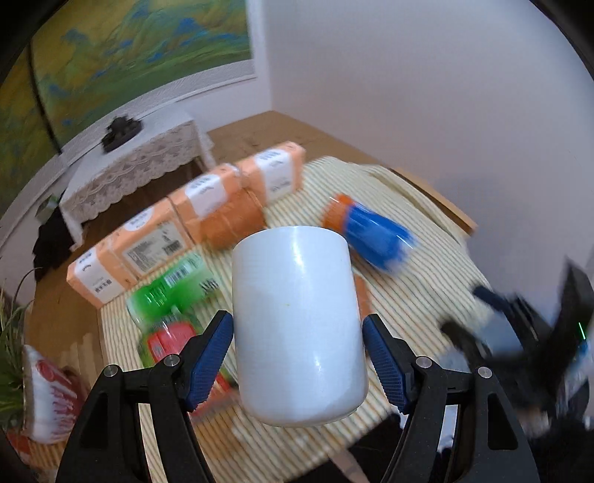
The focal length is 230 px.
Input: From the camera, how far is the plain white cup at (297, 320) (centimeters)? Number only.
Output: 9.6
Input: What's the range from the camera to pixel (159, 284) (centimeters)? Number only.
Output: 24.1
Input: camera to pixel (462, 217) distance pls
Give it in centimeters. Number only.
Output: 40.0
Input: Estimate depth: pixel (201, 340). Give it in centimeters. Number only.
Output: 8.4
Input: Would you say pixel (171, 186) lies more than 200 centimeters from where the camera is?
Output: no
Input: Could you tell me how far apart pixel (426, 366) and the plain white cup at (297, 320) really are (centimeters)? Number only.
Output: 5.7
